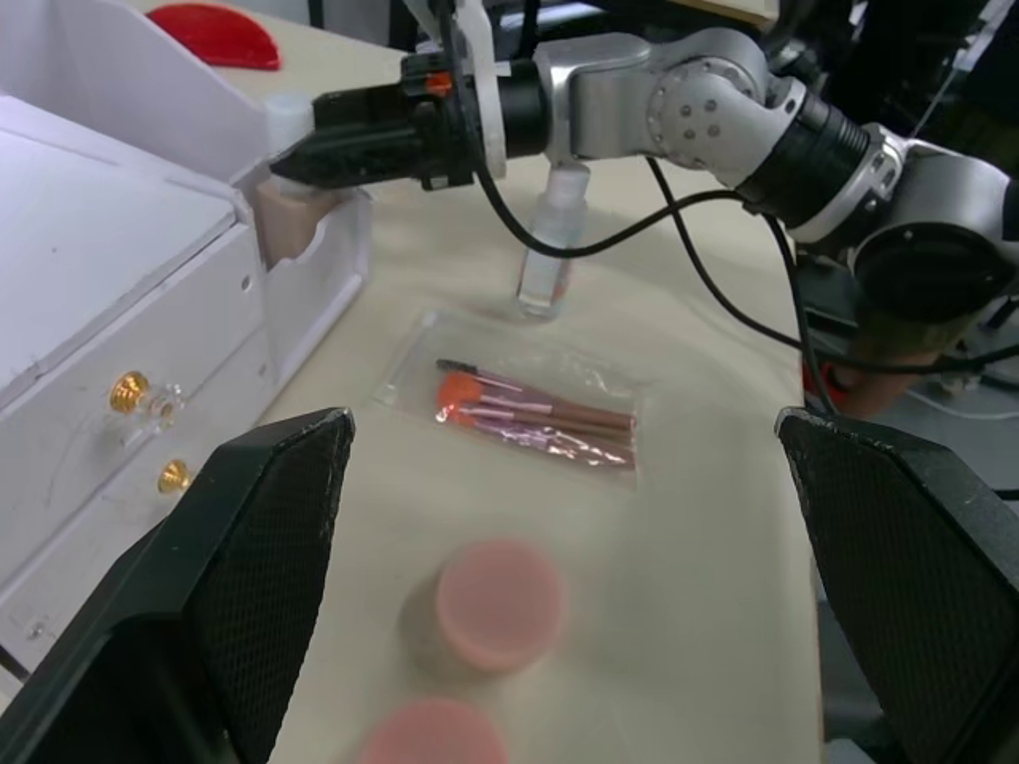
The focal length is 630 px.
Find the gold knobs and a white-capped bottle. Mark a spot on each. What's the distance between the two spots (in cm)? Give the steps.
Gold knobs: pixel (128, 393), depth ≈ 20.1 cm
White-capped bottle: pixel (288, 121), depth ≈ 30.6 cm
Difference across the image ≈ 13.3 cm
Depth difference = 30.6 − 20.1 = 10.5 cm
Straight-line distance = √(difference across the image² + depth difference²) = √(13.3² + 10.5²) = 16.9 cm
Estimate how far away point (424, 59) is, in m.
0.302
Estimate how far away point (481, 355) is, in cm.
38.9
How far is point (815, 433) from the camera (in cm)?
9.3
